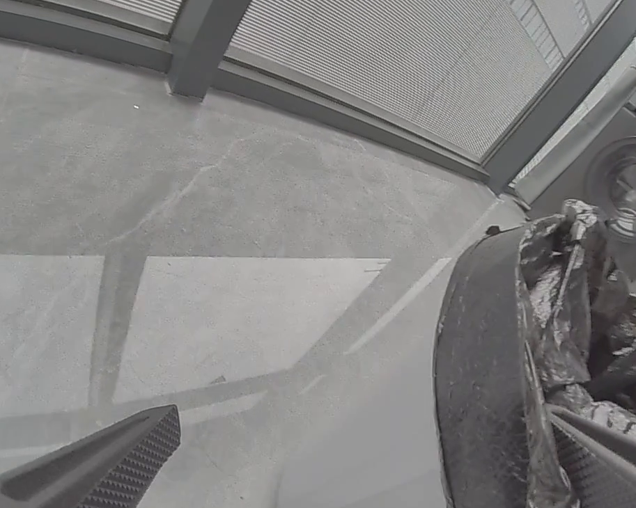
pixel (627, 255) z-depth = 1253 mm
range to pixel (184, 42) = 582 mm
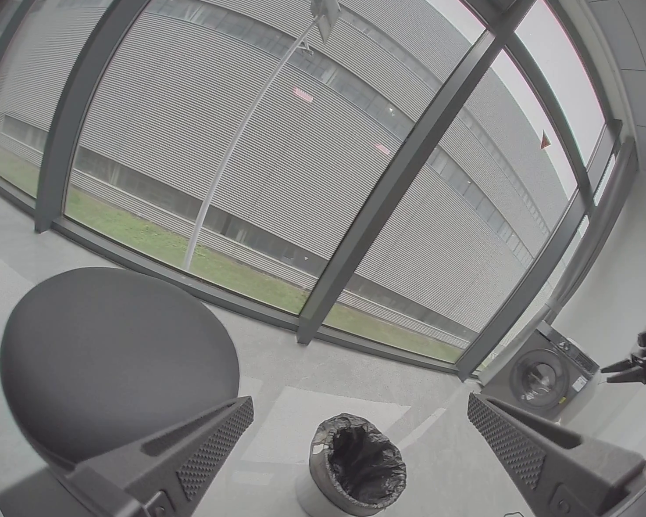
pixel (338, 283) z-depth = 1019 mm
range to pixel (410, 326) = 1386 mm
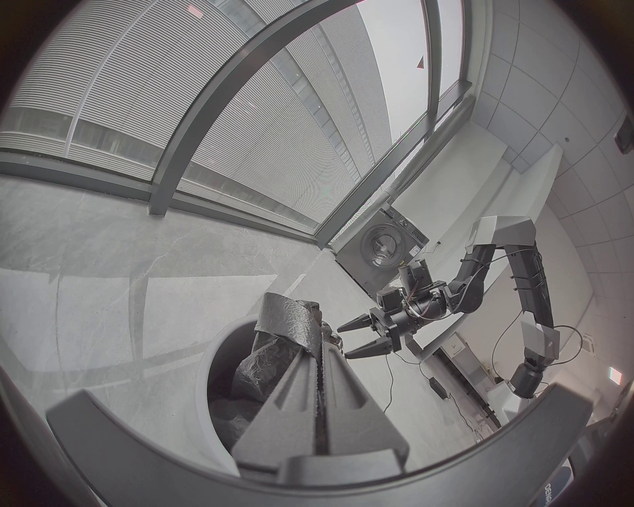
pixel (299, 121) z-depth = 754 mm
range to pixel (310, 267) = 1223 mm
